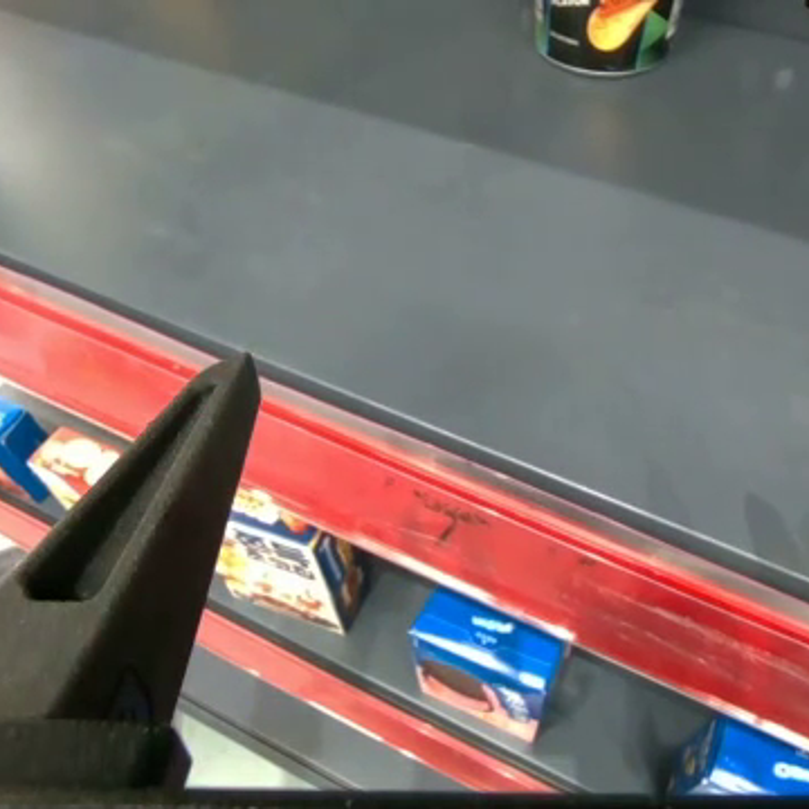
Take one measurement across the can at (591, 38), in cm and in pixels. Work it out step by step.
Physical span ≈ 6.1 cm
Endpoints: (535, 38), (670, 38)
Span in the image = 670 - 535 = 135 px
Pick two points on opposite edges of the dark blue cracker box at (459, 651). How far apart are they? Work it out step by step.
Physical span ≈ 8.4 cm
Endpoints: (411, 629), (550, 693)
Span in the image = √((550 - 411)² + (693 - 629)²) = 153 px
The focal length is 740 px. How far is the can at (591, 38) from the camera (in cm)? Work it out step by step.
Distance from the camera = focal length · physical span / span in the image = 740 · 6.1 / 135 = 33.4 cm
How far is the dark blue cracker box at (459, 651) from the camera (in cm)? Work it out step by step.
Distance from the camera = focal length · physical span / span in the image = 740 · 8.4 / 153 = 40.6 cm
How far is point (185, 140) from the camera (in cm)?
28.8
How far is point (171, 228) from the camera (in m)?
0.260
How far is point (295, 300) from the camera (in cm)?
24.3
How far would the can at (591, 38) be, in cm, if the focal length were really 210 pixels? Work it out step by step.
Distance from the camera = focal length · physical span / span in the image = 210 · 6.1 / 135 = 9.5 cm
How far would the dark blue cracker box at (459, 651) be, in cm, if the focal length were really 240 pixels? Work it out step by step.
Distance from the camera = focal length · physical span / span in the image = 240 · 8.4 / 153 = 13.2 cm
